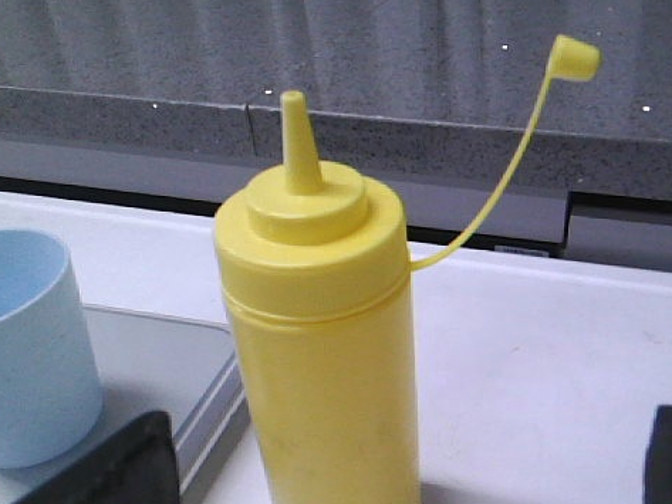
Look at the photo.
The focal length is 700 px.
### What is the projected distance from the fingertips to the cup at (31, 392) along the approach direction (inches)? No need to be exact. Digits only.
6

### Give the horizontal offset in the image from the fingertips to the cup at (31, 392). Measure in inches. No need to be exact. Digits only. Positive means right.
-6

